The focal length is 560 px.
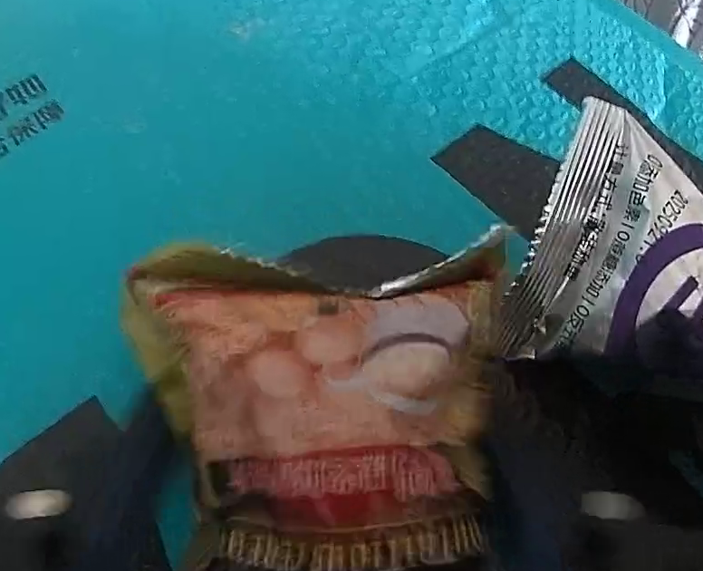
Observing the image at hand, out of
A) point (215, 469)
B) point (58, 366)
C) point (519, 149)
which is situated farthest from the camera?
point (519, 149)

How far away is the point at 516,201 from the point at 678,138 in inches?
3.28

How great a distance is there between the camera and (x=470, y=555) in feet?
0.280

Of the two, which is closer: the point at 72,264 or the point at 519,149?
the point at 72,264

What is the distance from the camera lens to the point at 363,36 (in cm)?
18.8

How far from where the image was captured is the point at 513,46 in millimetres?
193

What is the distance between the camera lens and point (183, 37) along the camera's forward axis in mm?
183

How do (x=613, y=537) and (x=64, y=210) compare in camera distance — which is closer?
(x=613, y=537)

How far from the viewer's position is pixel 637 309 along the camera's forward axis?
0.345 feet

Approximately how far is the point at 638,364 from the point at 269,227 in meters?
0.099

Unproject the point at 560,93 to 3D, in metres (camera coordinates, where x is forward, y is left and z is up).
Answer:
(0.182, -0.076, 0.068)

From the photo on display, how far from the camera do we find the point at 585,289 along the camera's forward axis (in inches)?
4.48

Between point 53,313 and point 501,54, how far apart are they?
6.85 inches

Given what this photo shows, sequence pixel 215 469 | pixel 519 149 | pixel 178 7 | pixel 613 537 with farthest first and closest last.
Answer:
pixel 178 7 > pixel 519 149 > pixel 215 469 > pixel 613 537

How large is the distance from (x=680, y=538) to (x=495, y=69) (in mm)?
165

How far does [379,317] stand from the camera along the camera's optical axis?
3.96 inches

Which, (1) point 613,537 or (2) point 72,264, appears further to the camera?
(2) point 72,264

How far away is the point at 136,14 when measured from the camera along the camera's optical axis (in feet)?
0.622

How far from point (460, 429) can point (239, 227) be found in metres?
0.083

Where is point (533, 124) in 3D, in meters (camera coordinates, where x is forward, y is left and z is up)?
(0.174, -0.061, 0.053)

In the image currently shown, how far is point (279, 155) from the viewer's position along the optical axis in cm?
16.0

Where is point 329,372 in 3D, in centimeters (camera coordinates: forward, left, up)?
(9.6, 0.4, -1.5)

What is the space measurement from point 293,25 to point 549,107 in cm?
9.7
